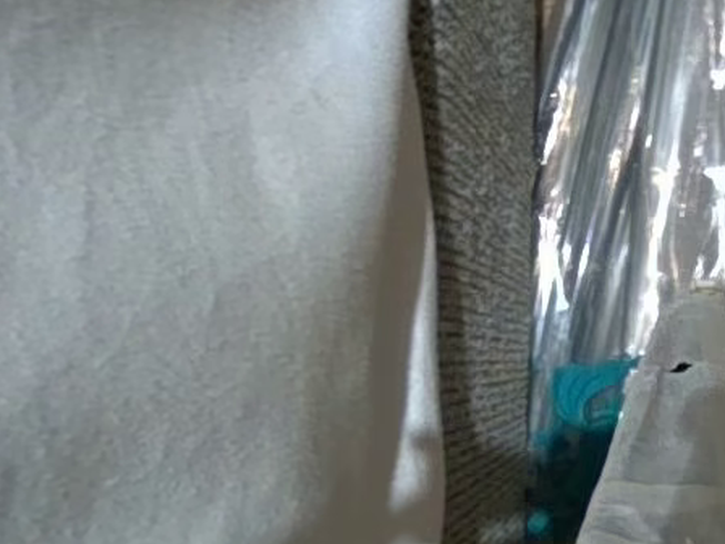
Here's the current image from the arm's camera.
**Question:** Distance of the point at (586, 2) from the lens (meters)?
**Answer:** Its depth is about 0.562 meters.

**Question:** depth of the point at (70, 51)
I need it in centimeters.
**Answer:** Roughly 15.8 centimeters from the viewpoint.

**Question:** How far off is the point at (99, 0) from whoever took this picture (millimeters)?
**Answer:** Estimated at 162 millimeters.

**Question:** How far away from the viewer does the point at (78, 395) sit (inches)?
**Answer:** That's 6.1 inches.

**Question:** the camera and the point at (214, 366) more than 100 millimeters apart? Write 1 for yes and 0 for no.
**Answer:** 1

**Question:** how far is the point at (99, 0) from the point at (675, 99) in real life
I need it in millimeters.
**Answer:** roughly 422 millimeters

